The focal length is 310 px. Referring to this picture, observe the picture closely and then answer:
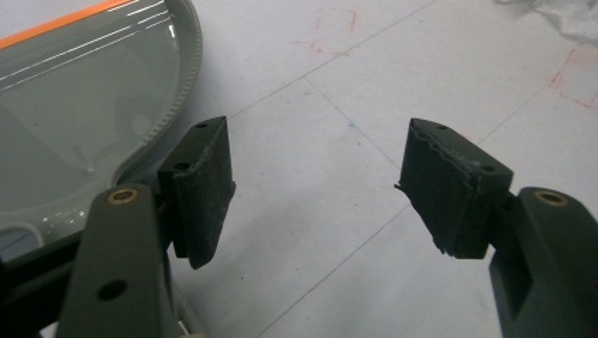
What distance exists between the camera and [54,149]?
5.96 inches

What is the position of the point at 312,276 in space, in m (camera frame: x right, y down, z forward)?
(0.006, 0.045, 0.128)

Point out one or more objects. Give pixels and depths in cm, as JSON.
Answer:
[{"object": "grey dustpan", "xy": [78, 133], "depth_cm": 15.6}]

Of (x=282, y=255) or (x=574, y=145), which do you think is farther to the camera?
(x=574, y=145)

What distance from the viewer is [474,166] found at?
7.6 cm

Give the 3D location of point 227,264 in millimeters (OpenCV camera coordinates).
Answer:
(-30, 40, 130)

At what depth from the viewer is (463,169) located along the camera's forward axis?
7.8 centimetres

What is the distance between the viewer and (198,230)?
0.271 feet

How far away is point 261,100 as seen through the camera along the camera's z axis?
0.558 ft

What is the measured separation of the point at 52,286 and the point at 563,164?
211 mm

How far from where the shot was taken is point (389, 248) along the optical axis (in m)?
0.14

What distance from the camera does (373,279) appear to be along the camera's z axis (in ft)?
0.42

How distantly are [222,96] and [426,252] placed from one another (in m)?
0.13

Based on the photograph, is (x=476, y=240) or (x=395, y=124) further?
(x=395, y=124)

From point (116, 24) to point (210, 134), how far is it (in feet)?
0.50

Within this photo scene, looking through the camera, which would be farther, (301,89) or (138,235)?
(301,89)

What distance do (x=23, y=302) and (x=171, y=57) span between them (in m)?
0.15

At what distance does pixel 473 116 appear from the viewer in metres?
0.17
